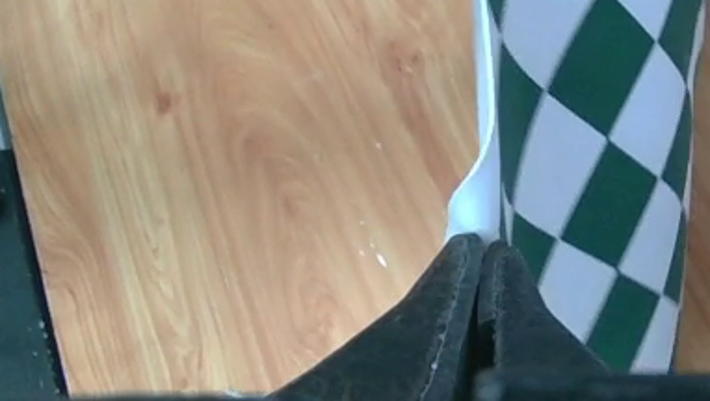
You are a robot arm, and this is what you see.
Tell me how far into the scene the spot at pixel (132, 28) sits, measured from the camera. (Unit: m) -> 0.593 meters
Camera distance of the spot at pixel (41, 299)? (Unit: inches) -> 22.1 inches
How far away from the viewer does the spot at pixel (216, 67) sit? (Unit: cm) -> 55.3 centimeters
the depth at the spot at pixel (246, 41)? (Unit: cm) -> 54.9 centimeters
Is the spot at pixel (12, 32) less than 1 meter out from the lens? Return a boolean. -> True
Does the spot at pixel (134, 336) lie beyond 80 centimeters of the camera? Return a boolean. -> False
